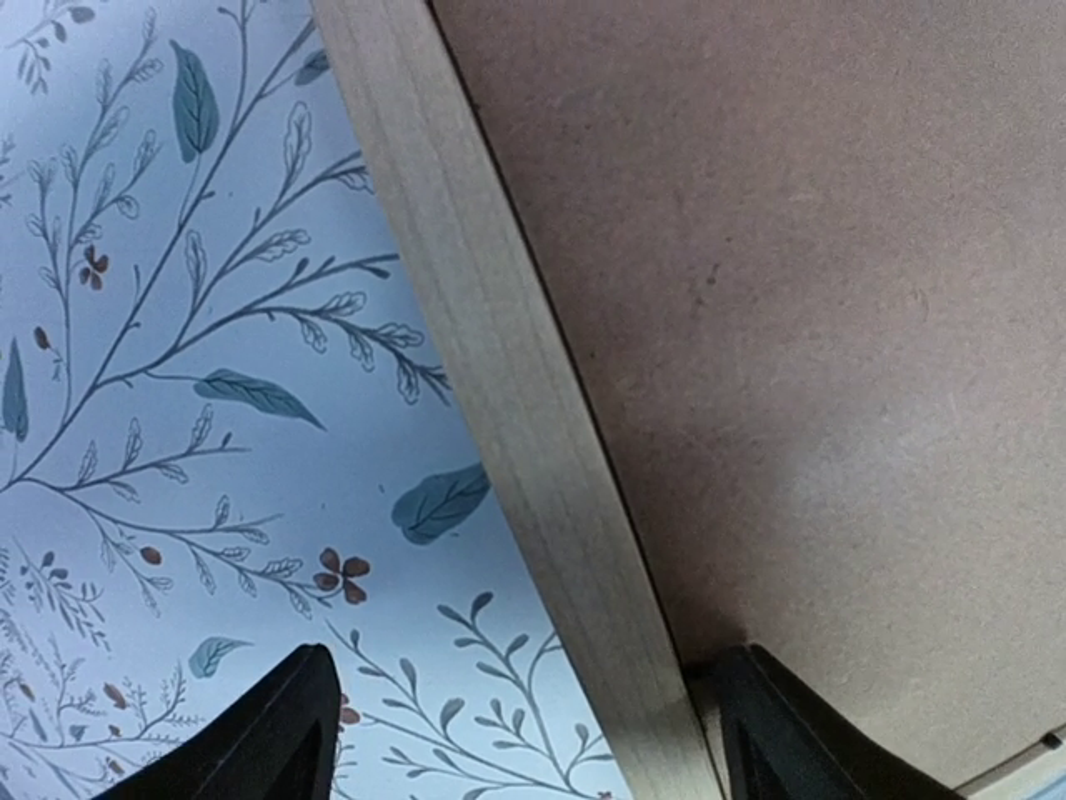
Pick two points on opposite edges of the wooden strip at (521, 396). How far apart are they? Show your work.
True span: about 1.7 cm
Edges: (467, 417), (574, 376)
Apparent span = sqrt((574 - 467)^2 + (417 - 376)^2) = 115 px
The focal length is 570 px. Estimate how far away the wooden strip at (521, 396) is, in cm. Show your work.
Distance = focal length * true span / apparent span = 570 * 1.7 / 115 = 8.4 cm
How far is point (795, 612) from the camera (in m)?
0.092
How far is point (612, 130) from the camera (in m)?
0.080
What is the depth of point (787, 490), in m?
0.088
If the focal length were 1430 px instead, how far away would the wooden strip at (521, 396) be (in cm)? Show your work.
Distance = focal length * true span / apparent span = 1430 * 1.7 / 115 = 21.1 cm
